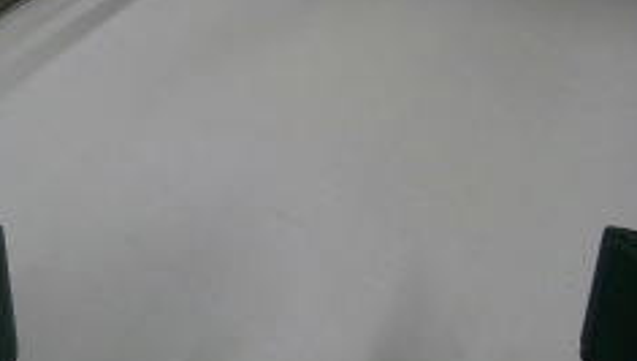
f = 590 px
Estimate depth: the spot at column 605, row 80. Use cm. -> 25 cm.
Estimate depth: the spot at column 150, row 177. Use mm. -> 170 mm.
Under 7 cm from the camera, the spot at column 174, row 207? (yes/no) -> No.
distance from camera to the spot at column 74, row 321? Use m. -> 0.14 m.
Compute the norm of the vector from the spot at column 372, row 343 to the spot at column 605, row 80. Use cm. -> 16 cm.
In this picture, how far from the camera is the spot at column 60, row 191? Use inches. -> 6 in.
